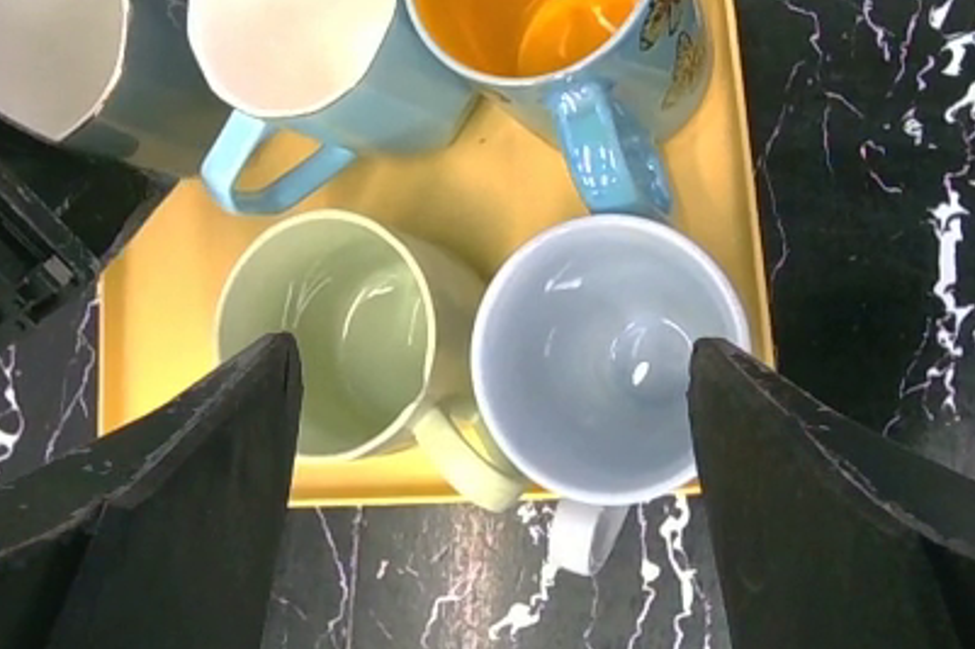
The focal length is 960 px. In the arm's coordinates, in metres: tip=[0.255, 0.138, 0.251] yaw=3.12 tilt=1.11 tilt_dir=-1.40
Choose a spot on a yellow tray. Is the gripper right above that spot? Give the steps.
Yellow tray: pixel (489, 190)
Spot straight below the gripper: (717, 401)
Offset right in the image: about -0.090 m
Offset up in the image: about 0.090 m
Image right, in the arm's axes = (cos(yaw), sin(yaw)) = (cos(3.12), sin(3.12)) = (-1.000, 0.022)
Image up, in the arm's axes = (-sin(yaw), cos(yaw)) = (-0.022, -1.000)
Move = offset right * image right + offset up * image up = -0.090 * (-1.000, 0.022) + 0.090 * (-0.022, -1.000) = (0.088, -0.092) m
Target = tip + move = (0.255, 0.138) + (0.088, -0.092) = (0.343, 0.046) m
Distance to move = sqrt(0.088^2 + (-0.092)^2) = 0.127 m
Lined up (within 0.02 m)? 0.127 >= 0.02, so no
